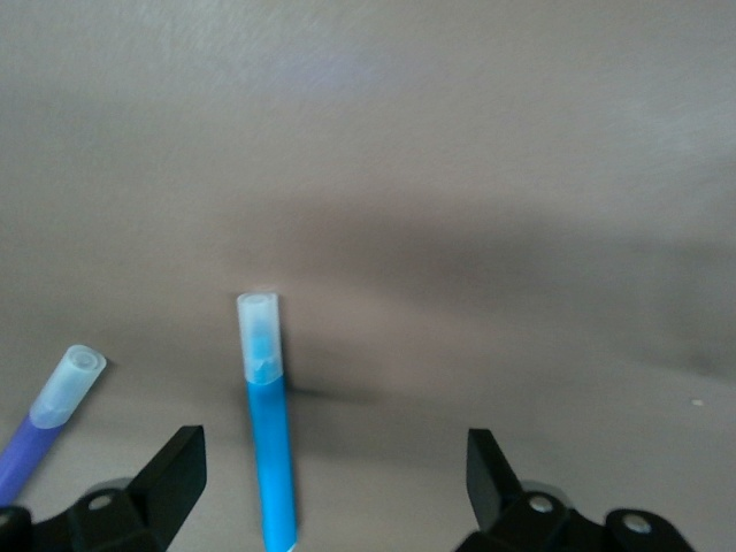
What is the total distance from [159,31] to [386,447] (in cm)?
19.0

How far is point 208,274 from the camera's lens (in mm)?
179

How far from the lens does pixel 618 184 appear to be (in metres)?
0.17

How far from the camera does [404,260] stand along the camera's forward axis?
0.585ft

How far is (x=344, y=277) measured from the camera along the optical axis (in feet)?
0.59

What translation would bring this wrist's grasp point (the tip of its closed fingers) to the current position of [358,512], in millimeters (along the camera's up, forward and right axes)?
(-55, 52, 5)

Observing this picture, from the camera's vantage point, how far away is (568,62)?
15.7cm

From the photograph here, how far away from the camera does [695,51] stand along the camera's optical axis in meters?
0.16

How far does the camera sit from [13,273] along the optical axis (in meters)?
0.18

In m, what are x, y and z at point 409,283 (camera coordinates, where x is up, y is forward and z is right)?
(-0.002, 0.181, 0.016)

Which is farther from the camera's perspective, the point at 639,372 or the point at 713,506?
the point at 713,506

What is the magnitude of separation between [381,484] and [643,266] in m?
0.15

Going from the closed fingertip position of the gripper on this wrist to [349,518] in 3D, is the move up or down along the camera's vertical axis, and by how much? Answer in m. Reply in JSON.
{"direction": "down", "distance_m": 0.058}

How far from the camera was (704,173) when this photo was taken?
0.554 ft

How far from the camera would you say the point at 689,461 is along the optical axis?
8.21 inches

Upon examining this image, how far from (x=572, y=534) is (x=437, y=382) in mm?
97

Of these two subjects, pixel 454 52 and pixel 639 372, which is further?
pixel 639 372

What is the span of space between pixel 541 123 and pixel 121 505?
175 millimetres

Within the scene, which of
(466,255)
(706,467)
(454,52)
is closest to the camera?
(454,52)

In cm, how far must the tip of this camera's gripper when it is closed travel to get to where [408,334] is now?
5.1

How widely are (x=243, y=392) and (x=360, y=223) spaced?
9.1 cm

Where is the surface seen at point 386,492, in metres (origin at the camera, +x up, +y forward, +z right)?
(-0.103, 0.212, 0.008)

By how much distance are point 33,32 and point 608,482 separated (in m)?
0.30

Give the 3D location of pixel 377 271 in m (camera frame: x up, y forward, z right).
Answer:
(0.002, 0.179, 0.003)

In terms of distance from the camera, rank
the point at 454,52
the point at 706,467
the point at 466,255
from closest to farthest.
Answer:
the point at 454,52 → the point at 466,255 → the point at 706,467

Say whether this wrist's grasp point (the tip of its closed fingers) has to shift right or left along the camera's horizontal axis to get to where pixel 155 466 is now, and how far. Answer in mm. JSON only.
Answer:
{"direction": "left", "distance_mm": 49}
